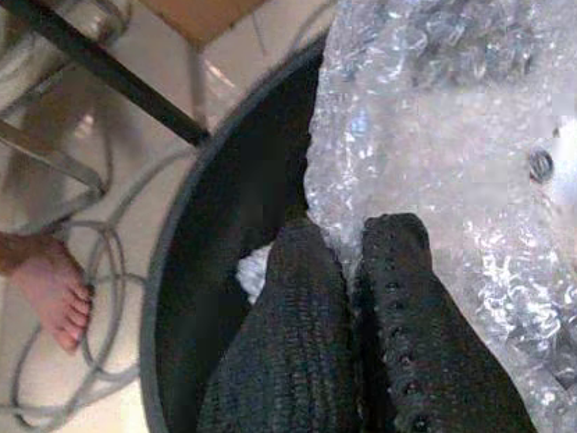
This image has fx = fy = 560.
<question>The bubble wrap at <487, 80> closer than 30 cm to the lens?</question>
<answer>Yes.</answer>
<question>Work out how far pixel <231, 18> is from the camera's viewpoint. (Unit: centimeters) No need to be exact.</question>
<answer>I'd estimate 86 cm.</answer>
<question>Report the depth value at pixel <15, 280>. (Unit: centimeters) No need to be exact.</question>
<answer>It's roughly 84 cm from the lens.</answer>
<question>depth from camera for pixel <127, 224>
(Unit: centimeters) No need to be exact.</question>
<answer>I'd estimate 83 cm.</answer>
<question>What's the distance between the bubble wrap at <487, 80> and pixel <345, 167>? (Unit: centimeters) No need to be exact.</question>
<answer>I'd say 6 cm.</answer>
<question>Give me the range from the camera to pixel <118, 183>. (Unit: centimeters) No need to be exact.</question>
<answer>89 cm or so.</answer>
